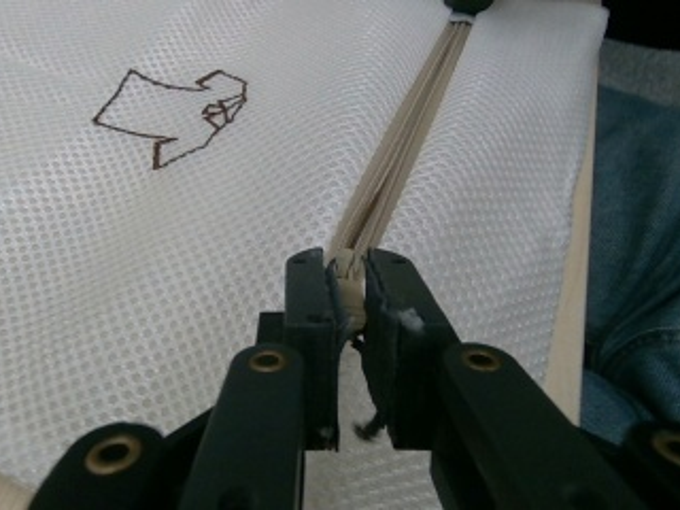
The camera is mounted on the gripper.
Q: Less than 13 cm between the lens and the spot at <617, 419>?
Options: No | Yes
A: No
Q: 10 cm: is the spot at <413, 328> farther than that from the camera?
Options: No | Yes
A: No
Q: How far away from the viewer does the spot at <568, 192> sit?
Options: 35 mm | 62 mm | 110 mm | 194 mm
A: 194 mm
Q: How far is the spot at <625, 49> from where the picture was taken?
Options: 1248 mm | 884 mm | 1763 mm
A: 1248 mm
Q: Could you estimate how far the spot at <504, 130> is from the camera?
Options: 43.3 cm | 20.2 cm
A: 20.2 cm
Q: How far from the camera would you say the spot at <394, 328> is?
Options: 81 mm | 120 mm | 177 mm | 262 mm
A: 81 mm
